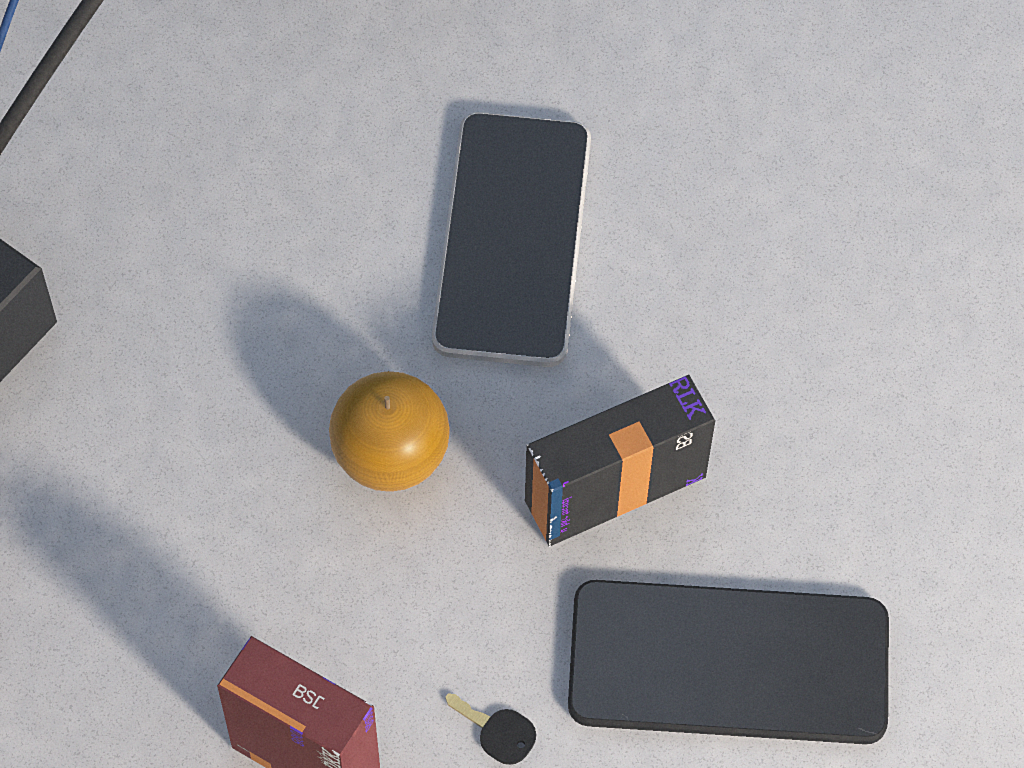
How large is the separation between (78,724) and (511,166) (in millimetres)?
374

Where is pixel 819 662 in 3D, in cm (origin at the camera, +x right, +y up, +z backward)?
(15.0, -13.6, -139.7)

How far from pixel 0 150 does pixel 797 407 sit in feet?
1.385

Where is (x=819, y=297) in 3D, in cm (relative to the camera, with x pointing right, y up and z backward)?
(16.0, 4.5, -149.5)

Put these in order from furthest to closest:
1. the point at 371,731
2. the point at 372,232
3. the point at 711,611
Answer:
the point at 372,232 → the point at 711,611 → the point at 371,731

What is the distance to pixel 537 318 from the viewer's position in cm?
147.9

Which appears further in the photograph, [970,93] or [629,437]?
[970,93]

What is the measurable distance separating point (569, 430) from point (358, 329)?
155 millimetres

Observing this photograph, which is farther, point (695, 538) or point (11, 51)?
point (11, 51)

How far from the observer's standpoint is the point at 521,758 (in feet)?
4.523

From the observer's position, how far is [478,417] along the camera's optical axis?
1.463m

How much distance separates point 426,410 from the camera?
1409 mm

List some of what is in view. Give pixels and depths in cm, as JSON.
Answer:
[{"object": "box", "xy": [294, 714], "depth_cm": 129.8}]

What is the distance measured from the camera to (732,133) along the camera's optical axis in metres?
1.539

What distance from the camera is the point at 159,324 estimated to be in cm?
148.5

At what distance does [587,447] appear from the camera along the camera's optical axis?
1381 mm

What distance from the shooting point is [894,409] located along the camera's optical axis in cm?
146.7

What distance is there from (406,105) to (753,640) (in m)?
0.357
